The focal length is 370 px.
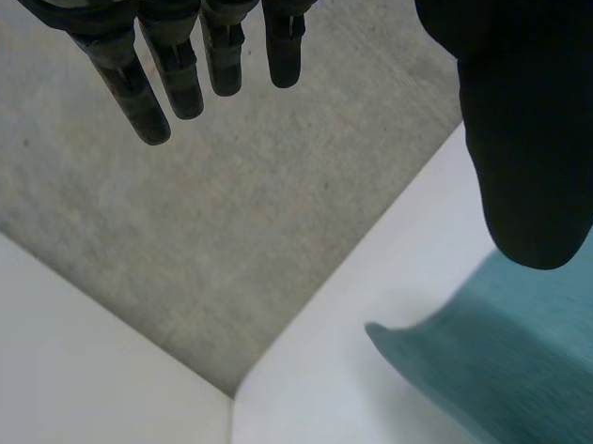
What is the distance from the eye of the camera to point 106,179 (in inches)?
21.11

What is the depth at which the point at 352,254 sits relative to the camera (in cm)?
57.8

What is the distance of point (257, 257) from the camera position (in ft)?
1.899

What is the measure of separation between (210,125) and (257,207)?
142 mm

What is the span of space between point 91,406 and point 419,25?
2.196ft

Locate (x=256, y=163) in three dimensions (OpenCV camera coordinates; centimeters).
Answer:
(-6.1, -8.8, 56.1)

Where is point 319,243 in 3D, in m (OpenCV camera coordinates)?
(0.036, 0.034, 0.588)

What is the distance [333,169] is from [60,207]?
40.7cm

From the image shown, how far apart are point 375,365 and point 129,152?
439mm

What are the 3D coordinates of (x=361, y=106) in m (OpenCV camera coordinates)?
(0.100, -0.179, 0.572)

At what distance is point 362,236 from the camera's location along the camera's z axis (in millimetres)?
594

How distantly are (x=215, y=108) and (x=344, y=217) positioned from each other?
257mm

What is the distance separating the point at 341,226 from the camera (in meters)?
0.590

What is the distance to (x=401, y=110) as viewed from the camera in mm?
581

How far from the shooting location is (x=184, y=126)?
1.774ft

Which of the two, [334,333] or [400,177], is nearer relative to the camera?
[334,333]

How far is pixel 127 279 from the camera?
55.8 centimetres

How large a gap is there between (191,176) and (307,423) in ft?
1.204

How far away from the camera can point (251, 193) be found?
566 mm
